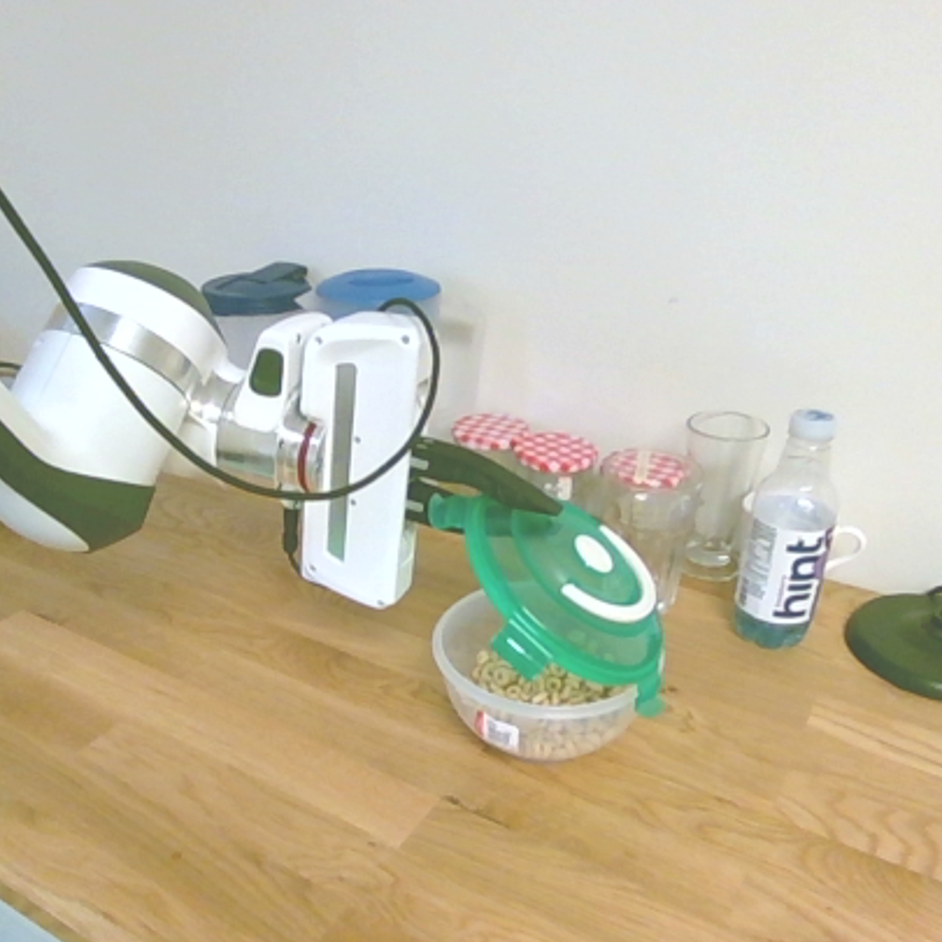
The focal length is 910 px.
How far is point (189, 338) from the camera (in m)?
0.555
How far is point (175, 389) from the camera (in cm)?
55.4
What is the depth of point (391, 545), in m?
0.622
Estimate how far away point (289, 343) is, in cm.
56.7
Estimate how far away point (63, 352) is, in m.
0.523
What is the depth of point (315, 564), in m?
0.650
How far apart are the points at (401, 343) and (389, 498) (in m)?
0.105
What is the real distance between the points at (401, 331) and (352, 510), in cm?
12.9
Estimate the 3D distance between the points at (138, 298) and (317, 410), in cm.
12.5
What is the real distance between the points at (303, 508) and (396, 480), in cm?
7.7
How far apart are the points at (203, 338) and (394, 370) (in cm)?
12.2
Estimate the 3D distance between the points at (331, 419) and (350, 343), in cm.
5.8
